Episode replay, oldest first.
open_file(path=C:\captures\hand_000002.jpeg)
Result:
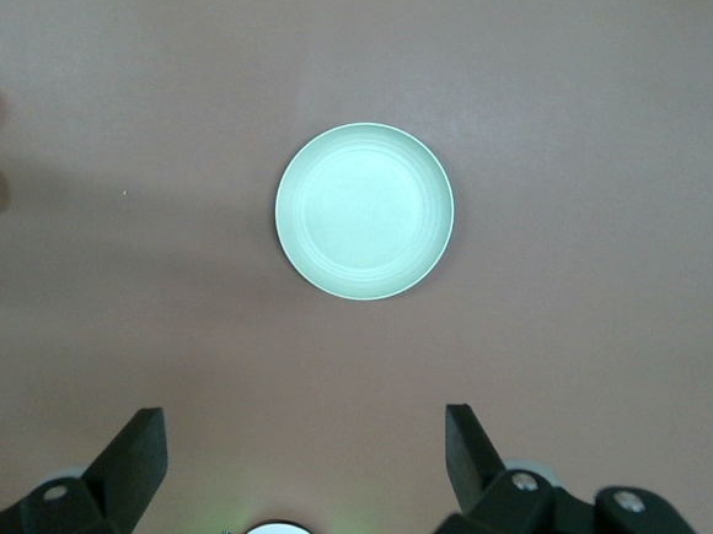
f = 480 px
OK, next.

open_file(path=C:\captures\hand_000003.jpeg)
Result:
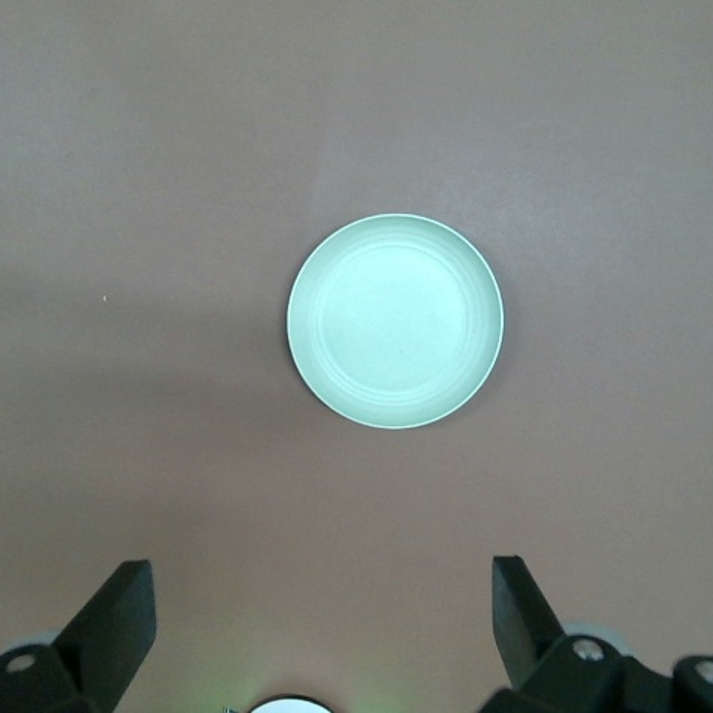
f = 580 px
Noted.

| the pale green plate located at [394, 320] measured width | 22.6 centimeters |
